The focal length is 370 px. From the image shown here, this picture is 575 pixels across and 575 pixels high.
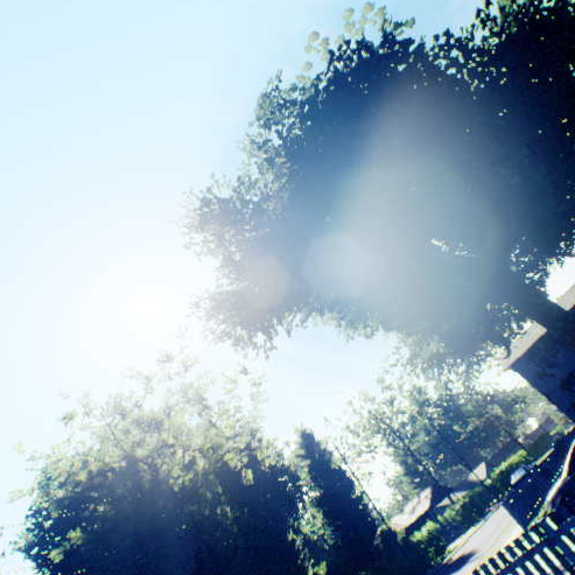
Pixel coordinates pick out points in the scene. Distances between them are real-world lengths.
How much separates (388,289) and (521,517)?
1224 centimetres

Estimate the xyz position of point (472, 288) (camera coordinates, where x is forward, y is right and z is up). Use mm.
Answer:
(25858, 13030, 3)

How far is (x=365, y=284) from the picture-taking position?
2326 centimetres

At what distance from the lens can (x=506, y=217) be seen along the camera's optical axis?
1985 cm

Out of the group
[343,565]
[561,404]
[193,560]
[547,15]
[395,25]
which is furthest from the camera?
[193,560]

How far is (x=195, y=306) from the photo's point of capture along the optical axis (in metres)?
24.9

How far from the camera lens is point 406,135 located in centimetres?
1724

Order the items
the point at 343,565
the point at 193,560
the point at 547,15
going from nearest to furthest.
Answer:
1. the point at 547,15
2. the point at 343,565
3. the point at 193,560

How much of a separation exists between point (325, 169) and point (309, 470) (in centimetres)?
3577

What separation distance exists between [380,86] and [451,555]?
35.9 metres

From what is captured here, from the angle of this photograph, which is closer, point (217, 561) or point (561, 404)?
point (217, 561)

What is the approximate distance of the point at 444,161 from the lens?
1697cm

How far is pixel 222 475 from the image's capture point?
52.6 meters

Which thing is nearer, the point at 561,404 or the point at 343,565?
the point at 561,404

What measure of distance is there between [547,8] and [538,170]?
8.05 m

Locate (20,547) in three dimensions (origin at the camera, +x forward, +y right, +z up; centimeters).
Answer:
(5854, -4007, -3892)

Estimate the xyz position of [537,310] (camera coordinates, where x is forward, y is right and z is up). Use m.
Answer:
(21.29, 14.45, -1.28)

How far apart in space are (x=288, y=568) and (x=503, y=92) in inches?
2783

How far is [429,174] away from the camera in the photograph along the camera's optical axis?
1866cm

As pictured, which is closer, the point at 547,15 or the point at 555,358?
the point at 547,15

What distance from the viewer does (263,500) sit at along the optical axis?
54.3m

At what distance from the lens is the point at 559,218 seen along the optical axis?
21405mm

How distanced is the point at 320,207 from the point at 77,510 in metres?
42.1
